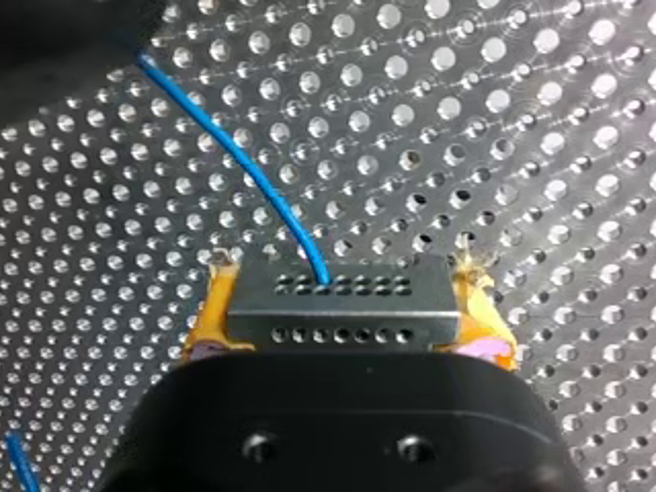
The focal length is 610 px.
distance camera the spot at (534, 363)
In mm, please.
Around 292 millimeters.
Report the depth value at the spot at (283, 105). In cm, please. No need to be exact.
Approximately 28 centimeters.
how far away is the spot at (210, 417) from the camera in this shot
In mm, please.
Around 77 millimeters.
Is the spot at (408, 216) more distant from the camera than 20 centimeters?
Yes.
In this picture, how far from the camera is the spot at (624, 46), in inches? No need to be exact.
9 inches or so.
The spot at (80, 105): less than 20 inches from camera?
Yes.
